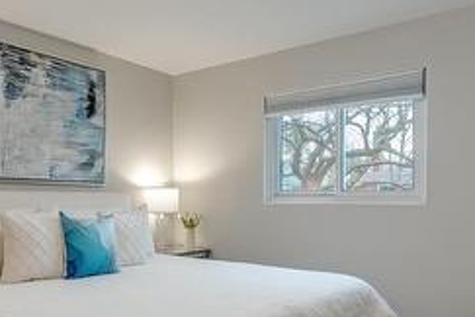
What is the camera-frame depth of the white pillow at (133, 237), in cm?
296.5
